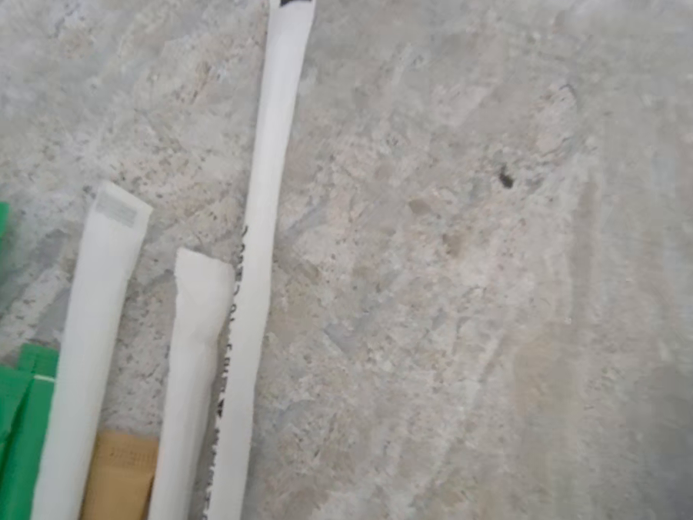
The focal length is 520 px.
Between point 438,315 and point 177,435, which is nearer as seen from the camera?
point 177,435

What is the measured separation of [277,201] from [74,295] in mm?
54

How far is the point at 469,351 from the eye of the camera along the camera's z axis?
0.141 m

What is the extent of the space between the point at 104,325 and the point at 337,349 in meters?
0.057

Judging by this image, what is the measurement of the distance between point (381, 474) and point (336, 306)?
0.041 meters

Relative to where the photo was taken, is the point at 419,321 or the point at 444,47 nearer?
the point at 419,321

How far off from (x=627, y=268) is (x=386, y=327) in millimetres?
76

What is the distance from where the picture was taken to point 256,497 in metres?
0.116

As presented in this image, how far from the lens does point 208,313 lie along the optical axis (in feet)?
0.403

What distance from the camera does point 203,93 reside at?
145 millimetres

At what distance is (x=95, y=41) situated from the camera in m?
0.141

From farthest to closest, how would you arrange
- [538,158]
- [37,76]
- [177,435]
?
1. [538,158]
2. [37,76]
3. [177,435]

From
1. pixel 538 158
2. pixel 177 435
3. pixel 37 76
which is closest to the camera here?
pixel 177 435

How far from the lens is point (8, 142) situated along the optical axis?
0.127m

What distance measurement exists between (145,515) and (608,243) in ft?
0.475

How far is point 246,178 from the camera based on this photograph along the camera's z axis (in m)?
0.141

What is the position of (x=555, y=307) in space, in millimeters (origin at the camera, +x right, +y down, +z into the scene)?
(58, 13, 151)

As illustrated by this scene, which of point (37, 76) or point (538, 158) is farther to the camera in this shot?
point (538, 158)

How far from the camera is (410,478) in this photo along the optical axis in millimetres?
127

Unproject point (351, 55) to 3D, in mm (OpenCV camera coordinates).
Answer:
(0, -55, 160)

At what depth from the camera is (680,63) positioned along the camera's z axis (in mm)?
190

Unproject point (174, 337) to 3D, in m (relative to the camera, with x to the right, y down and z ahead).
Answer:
(-0.041, 0.018, 0.120)

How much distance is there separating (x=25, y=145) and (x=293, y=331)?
81 millimetres
